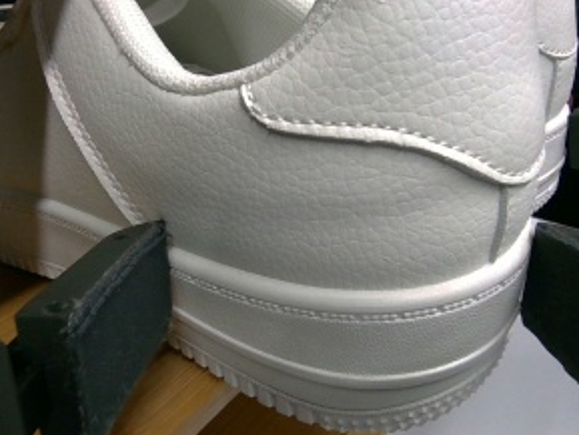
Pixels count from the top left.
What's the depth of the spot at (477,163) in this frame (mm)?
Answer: 70 millimeters.
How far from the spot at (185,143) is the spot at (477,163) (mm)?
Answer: 51 millimeters.
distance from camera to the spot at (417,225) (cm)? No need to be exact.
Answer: 7 centimeters.
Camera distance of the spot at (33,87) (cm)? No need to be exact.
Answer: 10 centimeters.
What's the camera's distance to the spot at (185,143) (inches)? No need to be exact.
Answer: 3 inches.
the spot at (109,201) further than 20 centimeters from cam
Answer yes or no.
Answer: No.
